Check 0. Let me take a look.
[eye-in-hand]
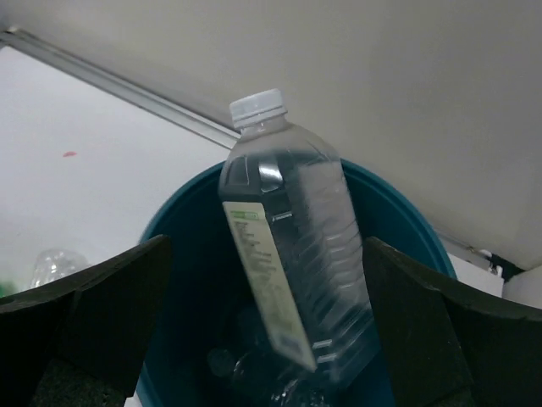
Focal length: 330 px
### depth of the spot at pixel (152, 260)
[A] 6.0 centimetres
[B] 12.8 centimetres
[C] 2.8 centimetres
B

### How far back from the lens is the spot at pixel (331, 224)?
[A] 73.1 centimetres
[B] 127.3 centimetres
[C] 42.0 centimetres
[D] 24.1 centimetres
D

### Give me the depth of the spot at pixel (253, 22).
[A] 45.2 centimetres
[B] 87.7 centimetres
A

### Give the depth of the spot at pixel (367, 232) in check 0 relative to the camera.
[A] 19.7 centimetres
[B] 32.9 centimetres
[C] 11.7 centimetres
B

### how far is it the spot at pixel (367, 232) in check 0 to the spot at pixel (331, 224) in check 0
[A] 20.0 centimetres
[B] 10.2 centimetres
B

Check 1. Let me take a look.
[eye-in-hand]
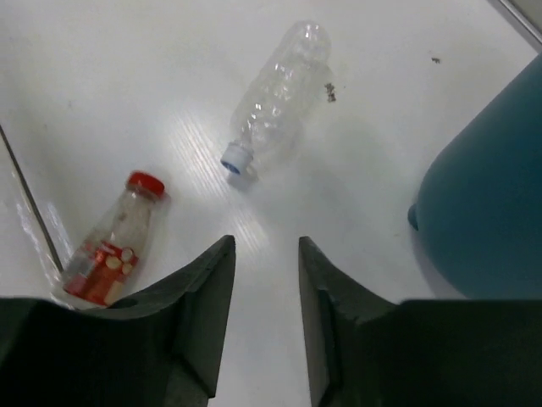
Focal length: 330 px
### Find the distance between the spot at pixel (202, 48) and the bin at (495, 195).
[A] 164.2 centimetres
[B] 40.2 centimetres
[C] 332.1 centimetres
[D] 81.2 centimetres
B

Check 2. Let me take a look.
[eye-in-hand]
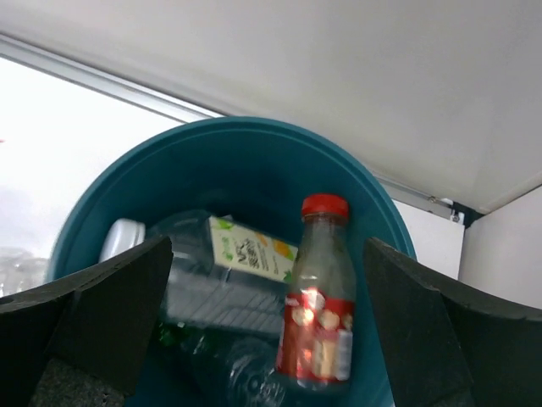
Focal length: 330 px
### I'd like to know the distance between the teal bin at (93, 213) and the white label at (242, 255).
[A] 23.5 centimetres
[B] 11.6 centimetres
B

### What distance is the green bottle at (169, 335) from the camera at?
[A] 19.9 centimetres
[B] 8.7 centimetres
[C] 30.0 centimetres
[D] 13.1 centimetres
C

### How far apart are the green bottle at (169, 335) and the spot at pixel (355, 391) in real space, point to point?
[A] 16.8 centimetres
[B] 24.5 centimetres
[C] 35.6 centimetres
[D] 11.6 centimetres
A

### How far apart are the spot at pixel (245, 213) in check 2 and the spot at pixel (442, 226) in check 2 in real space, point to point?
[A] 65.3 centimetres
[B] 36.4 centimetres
B

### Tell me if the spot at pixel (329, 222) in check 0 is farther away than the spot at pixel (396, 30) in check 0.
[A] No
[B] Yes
A

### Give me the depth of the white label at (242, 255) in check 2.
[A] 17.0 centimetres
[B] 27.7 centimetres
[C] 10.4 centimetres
B

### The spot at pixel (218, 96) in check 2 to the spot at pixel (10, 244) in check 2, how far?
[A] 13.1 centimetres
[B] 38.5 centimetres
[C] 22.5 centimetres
B

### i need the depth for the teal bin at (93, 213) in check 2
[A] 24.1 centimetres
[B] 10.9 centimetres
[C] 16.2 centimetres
A

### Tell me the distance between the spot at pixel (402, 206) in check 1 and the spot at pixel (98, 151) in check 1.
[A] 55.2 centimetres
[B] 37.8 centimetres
B

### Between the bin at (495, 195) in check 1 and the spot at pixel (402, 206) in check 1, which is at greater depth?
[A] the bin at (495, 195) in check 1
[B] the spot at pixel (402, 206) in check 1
B

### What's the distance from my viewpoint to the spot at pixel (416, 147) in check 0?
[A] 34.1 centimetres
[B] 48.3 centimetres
B

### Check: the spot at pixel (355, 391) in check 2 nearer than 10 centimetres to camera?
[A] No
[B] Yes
A

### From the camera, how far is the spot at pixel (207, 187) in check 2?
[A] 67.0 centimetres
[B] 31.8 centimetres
B

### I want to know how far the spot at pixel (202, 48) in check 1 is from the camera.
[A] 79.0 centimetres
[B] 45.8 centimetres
B

